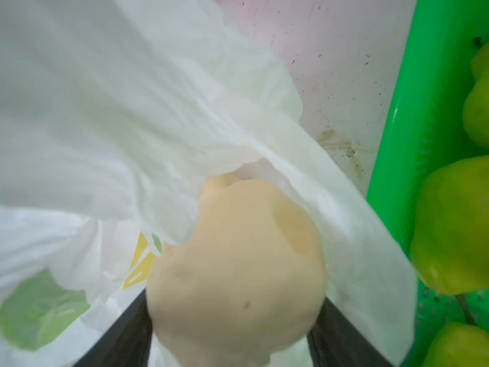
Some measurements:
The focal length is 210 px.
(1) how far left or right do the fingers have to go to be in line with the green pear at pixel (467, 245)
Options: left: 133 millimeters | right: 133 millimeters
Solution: right: 133 millimeters
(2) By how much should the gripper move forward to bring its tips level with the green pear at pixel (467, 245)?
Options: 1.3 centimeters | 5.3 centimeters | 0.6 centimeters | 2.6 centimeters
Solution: 2.6 centimeters
